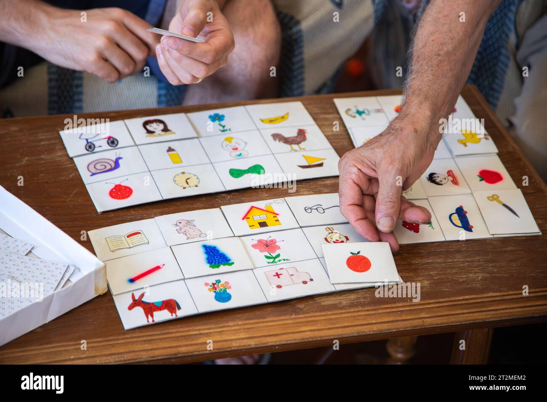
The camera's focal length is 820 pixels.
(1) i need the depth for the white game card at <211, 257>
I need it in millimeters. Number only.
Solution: 812
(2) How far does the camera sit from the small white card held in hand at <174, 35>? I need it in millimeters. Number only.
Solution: 885
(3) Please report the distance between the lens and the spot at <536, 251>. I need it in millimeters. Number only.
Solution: 868
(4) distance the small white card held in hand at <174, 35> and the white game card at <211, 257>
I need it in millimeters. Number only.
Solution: 251
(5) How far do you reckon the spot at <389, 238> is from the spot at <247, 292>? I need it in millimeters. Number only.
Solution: 167
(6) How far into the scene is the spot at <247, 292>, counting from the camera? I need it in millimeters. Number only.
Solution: 783
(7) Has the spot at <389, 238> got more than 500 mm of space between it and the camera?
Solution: yes
